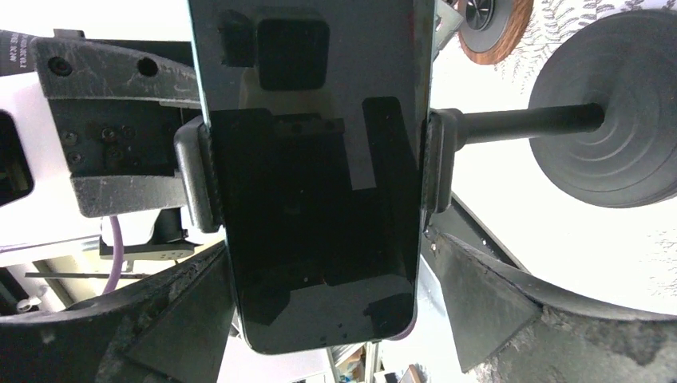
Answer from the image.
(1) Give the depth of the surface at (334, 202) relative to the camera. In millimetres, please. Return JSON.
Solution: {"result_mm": 118}
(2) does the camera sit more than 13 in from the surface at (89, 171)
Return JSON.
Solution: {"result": false}
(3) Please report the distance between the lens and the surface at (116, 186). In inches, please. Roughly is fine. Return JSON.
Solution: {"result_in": 6}
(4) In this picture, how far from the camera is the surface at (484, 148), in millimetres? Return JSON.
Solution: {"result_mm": 342}
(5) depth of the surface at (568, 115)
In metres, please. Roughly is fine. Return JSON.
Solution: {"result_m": 0.20}
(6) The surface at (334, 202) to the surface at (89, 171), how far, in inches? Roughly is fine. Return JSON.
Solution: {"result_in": 5}
